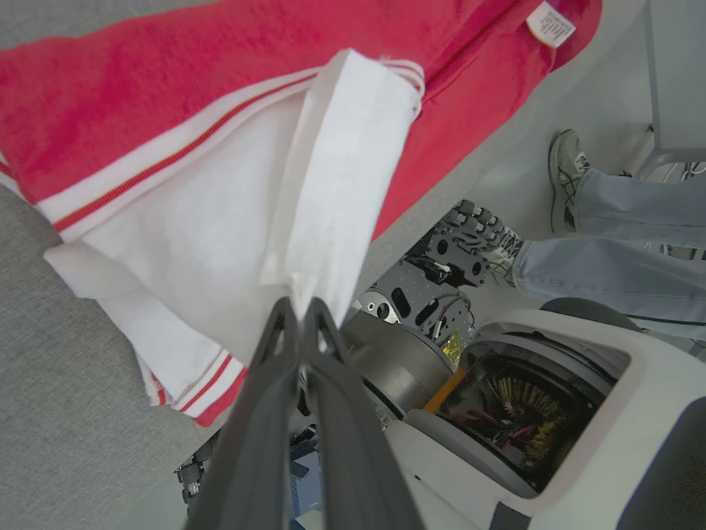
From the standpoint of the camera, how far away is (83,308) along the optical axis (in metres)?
0.16

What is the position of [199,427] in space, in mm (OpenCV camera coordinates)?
(-97, 104, 214)

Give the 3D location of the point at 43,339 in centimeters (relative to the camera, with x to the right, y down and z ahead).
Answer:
(-14.3, 3.4, 14.7)

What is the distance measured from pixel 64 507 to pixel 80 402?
6.3 centimetres

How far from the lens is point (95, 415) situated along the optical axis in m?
0.17

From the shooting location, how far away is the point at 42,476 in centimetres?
15.5

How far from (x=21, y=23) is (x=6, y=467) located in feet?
0.65

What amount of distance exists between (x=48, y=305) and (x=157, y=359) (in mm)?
56

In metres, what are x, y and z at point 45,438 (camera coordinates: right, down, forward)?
(-0.152, 0.086, 0.154)

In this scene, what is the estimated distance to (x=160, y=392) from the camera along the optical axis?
0.603ft

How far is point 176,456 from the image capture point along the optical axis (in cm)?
20.8

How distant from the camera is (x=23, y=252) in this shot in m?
0.14

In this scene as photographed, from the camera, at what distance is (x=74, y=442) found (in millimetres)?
164

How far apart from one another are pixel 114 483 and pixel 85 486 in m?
0.01

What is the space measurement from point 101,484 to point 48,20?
230mm

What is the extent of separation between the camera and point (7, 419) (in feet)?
0.46

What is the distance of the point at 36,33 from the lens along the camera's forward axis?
0.13 metres

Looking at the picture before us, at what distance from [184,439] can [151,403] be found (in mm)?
40
